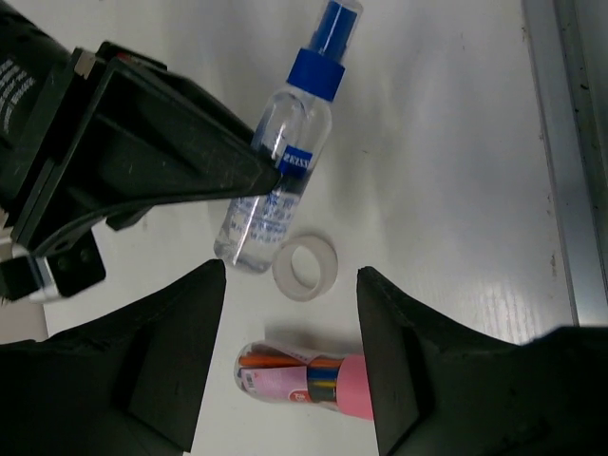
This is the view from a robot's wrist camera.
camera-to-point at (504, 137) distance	223mm
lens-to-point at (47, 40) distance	178mm
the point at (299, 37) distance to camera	291mm
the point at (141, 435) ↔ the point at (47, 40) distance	190mm
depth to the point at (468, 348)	68mm
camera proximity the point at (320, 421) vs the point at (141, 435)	the point at (141, 435)
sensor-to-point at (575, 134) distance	205mm
